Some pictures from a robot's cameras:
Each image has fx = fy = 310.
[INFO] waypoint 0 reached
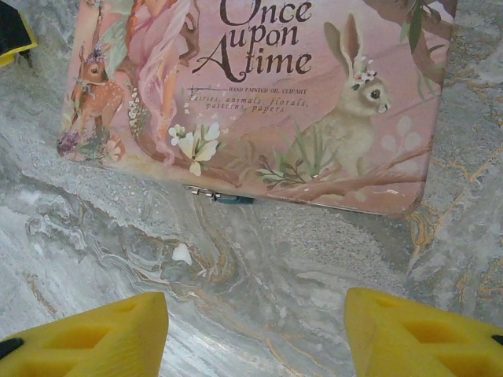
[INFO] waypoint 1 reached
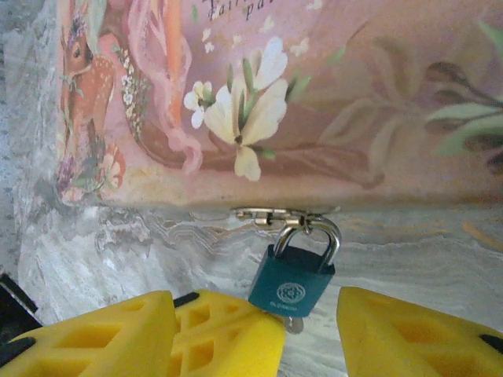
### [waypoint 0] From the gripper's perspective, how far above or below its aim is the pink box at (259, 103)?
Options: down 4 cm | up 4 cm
up 4 cm

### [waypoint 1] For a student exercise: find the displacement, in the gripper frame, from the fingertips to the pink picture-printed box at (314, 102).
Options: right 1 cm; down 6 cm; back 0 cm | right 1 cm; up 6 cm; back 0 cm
right 1 cm; up 6 cm; back 0 cm

